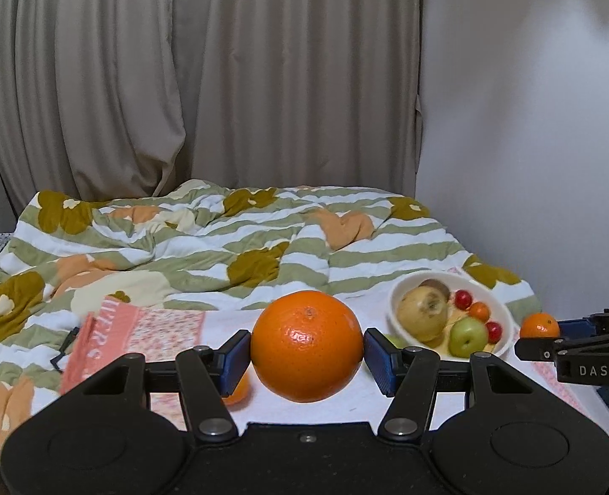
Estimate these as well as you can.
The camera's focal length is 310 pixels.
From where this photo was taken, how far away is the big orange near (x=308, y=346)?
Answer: 12.4 cm
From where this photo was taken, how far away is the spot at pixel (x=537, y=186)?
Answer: 78.3 cm
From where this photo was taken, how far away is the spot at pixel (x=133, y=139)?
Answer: 113.6 cm
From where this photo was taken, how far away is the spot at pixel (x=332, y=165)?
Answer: 154.3 cm
